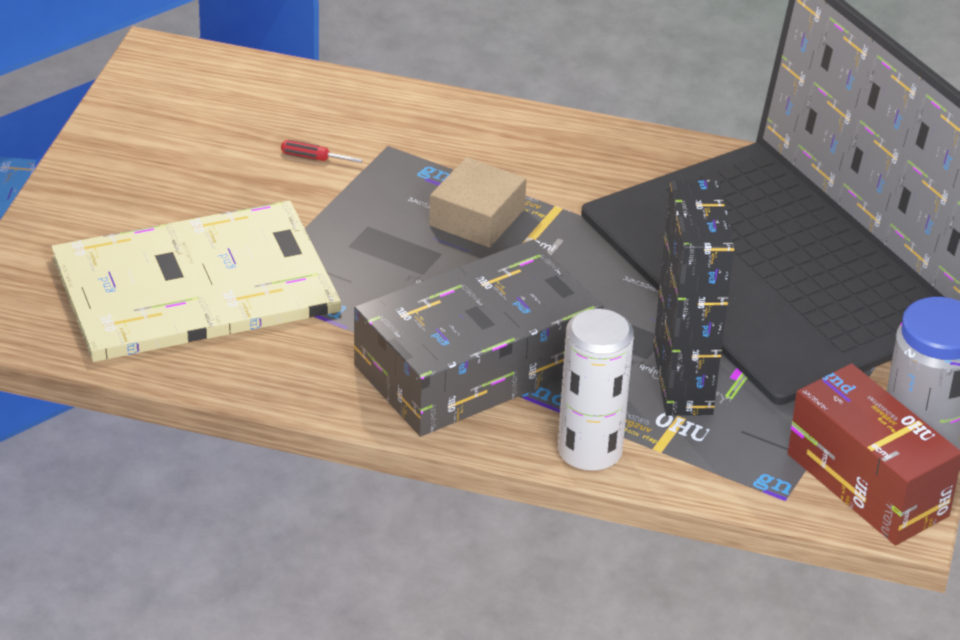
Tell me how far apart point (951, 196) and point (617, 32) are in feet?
6.405

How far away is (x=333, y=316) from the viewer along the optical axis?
89.61 inches

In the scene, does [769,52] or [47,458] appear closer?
[47,458]

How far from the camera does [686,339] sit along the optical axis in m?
2.139

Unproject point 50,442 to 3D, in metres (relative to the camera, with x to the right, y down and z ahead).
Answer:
(-0.554, 0.158, 3.394)

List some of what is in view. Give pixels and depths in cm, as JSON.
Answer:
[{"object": "laptop", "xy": [823, 203], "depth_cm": 240.5}, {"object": "can", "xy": [595, 389], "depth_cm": 207.6}]

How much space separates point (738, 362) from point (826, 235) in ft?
0.645

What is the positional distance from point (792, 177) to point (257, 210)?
1.624 feet

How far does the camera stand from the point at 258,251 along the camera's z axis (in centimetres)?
232.3

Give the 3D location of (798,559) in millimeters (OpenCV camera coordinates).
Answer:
(255, 192, 2105)

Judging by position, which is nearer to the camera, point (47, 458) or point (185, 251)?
point (185, 251)

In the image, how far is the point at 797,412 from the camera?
212.7cm

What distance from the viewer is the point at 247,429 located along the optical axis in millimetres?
2179

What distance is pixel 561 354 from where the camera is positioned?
86.76 inches

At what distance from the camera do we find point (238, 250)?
2323 mm

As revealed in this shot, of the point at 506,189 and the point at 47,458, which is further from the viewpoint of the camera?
the point at 47,458

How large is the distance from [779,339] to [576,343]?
26.8cm

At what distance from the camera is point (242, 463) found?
132.96 inches
